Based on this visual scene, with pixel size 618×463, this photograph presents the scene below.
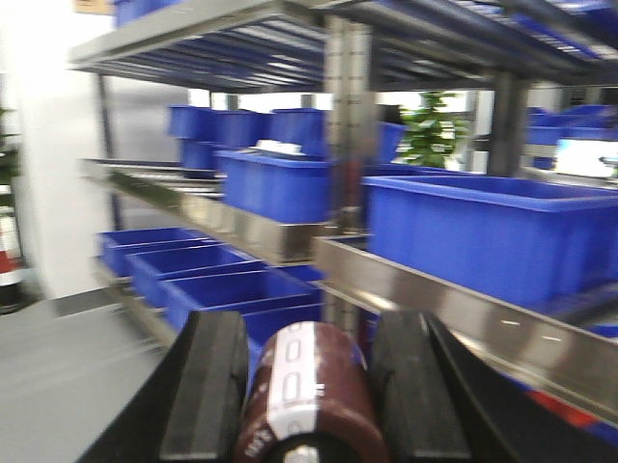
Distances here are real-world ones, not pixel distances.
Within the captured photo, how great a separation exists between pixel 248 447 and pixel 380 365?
0.033m

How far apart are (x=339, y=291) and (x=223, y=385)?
35.32 inches

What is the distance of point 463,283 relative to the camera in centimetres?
77.2

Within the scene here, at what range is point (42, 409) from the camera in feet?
6.505

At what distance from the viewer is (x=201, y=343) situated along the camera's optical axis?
10.3cm

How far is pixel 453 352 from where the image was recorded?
9.7 centimetres

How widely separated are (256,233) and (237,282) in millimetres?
867

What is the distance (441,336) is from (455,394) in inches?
0.67

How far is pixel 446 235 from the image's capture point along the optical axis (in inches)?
31.23

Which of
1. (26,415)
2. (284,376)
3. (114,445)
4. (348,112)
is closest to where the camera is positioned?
(114,445)

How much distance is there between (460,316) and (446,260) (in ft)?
0.307

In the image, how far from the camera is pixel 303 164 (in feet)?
3.584

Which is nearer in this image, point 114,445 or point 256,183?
point 114,445

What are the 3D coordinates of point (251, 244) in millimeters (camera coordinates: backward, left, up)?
(-1236, 145, -72)

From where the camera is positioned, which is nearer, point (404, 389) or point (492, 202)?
point (404, 389)

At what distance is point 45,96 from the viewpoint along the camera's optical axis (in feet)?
8.127

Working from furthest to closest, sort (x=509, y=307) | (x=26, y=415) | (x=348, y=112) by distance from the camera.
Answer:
(x=26, y=415) → (x=348, y=112) → (x=509, y=307)

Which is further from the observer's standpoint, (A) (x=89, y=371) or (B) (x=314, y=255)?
(A) (x=89, y=371)

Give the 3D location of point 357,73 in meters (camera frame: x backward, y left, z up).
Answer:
(-0.952, -0.100, 0.285)

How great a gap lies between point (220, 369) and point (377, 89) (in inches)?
37.46

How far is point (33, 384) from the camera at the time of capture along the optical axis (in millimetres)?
2155

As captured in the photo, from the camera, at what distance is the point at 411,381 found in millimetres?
91

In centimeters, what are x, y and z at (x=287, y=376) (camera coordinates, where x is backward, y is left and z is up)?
(-10.1, 0.4, -3.4)
